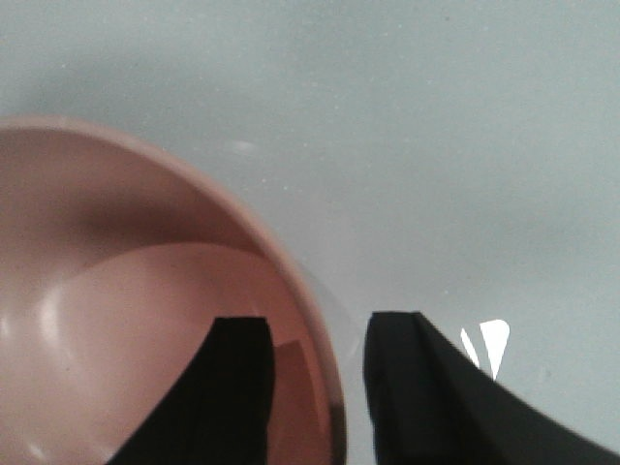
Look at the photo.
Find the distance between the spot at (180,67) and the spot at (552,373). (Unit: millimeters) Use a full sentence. Measured point to point, the spot at (180,67) and the spot at (552,373) are 153 millimeters apart.
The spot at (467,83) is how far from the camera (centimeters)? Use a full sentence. The estimated depth of the spot at (467,83) from the camera is 14.4 centimeters.
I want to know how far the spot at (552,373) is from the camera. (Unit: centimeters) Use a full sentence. Relative to the camera, the spot at (552,373) sits at a depth of 15.0 centimeters.
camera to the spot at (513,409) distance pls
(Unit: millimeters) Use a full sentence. In this image, the depth of the spot at (513,409) is roughly 70 millimeters.
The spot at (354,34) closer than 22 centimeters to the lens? yes
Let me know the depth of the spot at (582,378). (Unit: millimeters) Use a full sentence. Relative to the camera, the spot at (582,378) sits at a depth of 149 millimeters.
